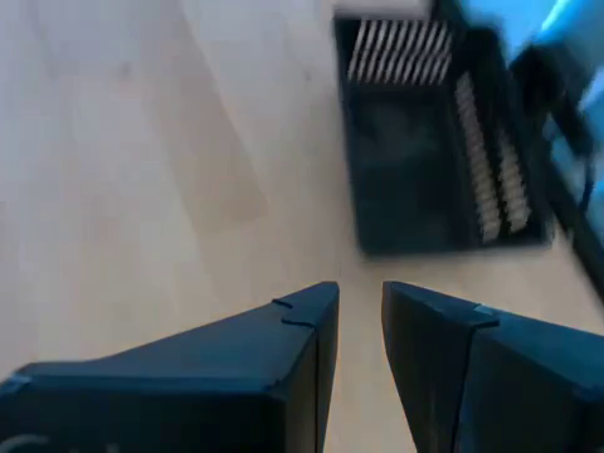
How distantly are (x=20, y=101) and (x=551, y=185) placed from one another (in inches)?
14.22

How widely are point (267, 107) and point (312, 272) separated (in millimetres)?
118

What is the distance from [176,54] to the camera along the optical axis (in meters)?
0.283

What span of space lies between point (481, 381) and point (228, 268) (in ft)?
0.669

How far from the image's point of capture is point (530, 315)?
26.7 cm

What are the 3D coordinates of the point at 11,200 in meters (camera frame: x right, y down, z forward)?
(-0.166, -0.015, 0.241)

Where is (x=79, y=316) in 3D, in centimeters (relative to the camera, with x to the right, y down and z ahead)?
(-12.2, 5.0, 23.0)

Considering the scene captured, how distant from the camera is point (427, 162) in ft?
0.953

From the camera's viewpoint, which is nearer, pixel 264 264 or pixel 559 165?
pixel 264 264

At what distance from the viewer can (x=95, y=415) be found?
0.128 feet

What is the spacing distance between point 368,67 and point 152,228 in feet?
0.611

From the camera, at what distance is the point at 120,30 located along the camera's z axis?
0.282 m

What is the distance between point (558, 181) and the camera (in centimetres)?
29.1

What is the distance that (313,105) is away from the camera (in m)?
0.289

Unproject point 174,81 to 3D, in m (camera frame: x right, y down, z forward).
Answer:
(-0.085, -0.097, 0.278)

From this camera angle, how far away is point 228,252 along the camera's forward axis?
9.89 inches

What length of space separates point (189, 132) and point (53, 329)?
0.139 m

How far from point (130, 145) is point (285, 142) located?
0.320ft

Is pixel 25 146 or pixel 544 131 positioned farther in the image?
pixel 544 131

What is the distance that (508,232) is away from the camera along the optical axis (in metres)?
0.253

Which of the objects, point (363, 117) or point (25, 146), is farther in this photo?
point (363, 117)
